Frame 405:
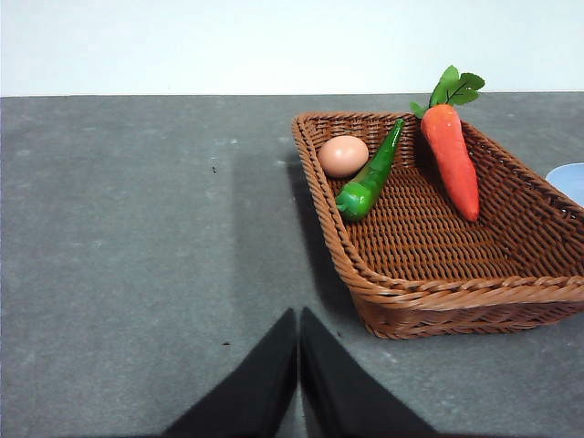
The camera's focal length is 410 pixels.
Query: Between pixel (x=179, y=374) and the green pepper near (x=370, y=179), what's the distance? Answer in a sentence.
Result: The segment joining pixel (x=179, y=374) and the green pepper near (x=370, y=179) has a length of 23.0 centimetres.
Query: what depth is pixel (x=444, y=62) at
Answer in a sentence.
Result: Pixel (x=444, y=62) has a depth from the camera of 76.6 centimetres.
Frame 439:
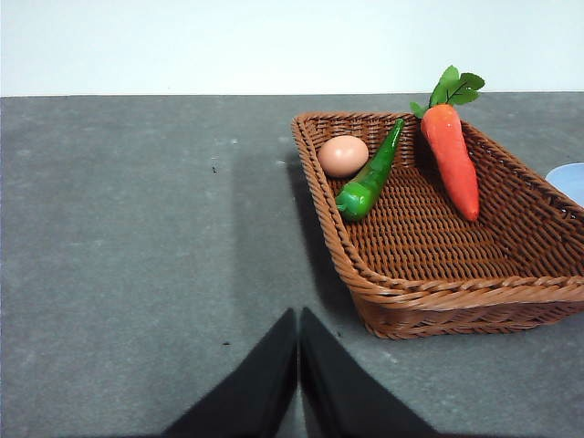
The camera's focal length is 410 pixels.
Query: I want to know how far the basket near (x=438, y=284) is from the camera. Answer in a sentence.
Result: The distance between the lens and the basket near (x=438, y=284) is 22.2 centimetres.
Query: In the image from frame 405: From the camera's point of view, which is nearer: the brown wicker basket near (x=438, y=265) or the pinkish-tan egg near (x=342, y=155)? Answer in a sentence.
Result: In the comparison between the brown wicker basket near (x=438, y=265) and the pinkish-tan egg near (x=342, y=155), the closer to the camera is the brown wicker basket.
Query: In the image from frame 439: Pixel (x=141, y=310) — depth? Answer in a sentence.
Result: Looking through the camera, pixel (x=141, y=310) is about 28.8 centimetres away.
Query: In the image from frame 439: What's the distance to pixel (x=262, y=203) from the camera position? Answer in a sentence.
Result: The range from the camera to pixel (x=262, y=203) is 41.8 centimetres.
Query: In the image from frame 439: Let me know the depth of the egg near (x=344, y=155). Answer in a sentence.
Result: The egg near (x=344, y=155) appears at a camera distance of 42.4 centimetres.
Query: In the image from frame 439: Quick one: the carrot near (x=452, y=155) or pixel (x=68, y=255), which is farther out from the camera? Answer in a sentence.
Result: Of pixel (x=68, y=255) and the carrot near (x=452, y=155), the more remote from the camera is the carrot near (x=452, y=155).
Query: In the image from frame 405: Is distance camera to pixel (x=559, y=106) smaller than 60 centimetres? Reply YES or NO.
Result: NO
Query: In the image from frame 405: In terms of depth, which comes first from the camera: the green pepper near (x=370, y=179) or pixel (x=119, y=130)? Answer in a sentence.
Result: For the green pepper near (x=370, y=179) versus pixel (x=119, y=130), closer to the camera is the green pepper near (x=370, y=179).
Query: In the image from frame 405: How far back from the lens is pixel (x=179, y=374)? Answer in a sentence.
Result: Pixel (x=179, y=374) sits 24.7 centimetres from the camera.
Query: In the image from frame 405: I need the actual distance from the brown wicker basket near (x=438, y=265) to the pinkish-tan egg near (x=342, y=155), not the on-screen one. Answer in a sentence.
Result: The actual distance between the brown wicker basket near (x=438, y=265) and the pinkish-tan egg near (x=342, y=155) is close to 15.3 centimetres.
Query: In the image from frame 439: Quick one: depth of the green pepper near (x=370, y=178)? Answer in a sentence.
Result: The camera sees the green pepper near (x=370, y=178) at a depth of 38.2 centimetres.
